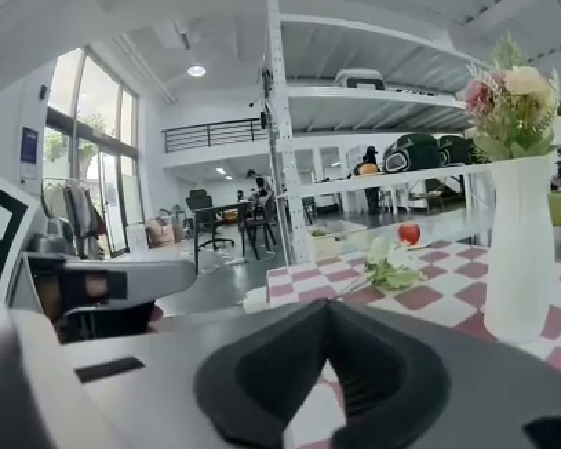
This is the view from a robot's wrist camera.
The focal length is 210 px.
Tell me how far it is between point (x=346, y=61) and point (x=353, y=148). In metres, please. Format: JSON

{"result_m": 4.64}

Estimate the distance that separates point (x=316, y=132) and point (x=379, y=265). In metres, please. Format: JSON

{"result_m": 1.24}

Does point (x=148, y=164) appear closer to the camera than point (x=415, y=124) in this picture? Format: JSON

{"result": false}

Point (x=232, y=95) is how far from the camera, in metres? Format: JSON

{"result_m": 5.42}

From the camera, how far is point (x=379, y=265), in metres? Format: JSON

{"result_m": 0.39}

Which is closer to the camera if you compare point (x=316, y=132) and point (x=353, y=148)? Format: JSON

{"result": "point (x=316, y=132)"}

